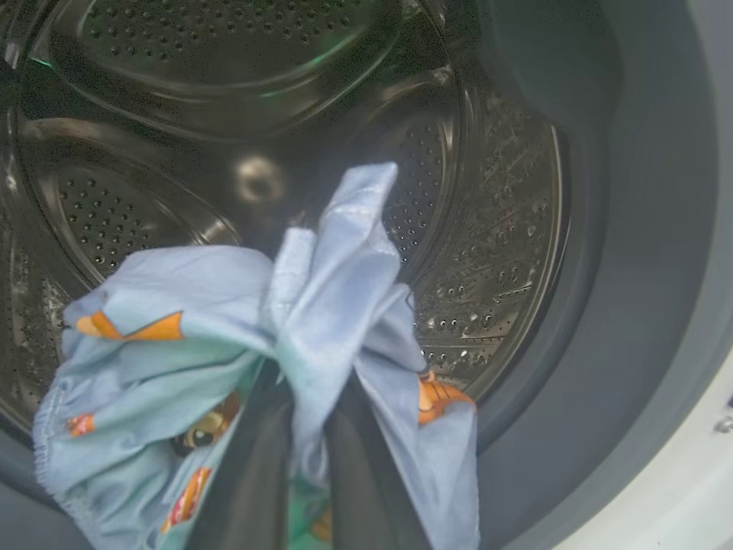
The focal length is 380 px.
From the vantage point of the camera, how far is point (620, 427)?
0.161 meters

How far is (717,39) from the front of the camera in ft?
0.294

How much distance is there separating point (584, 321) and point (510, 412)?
0.215 feet

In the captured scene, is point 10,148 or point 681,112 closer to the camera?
point 681,112

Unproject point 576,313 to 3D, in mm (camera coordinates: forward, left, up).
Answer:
(182, -94, -18)

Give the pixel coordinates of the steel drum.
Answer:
(135,190)

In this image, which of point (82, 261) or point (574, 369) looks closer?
point (574, 369)

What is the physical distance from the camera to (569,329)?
0.607 feet

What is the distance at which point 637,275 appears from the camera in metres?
0.150

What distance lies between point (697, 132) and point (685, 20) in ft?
0.104

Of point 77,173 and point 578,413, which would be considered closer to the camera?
point 578,413

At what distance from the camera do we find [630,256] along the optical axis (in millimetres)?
150

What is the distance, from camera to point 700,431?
167 millimetres

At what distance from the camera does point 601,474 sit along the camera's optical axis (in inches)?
6.51

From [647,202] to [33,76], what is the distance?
407mm

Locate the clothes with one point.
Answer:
[188,336]

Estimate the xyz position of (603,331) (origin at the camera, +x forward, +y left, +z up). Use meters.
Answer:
(0.167, -0.098, -0.024)

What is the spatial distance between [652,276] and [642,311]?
15 mm

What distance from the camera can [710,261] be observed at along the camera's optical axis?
0.126 metres
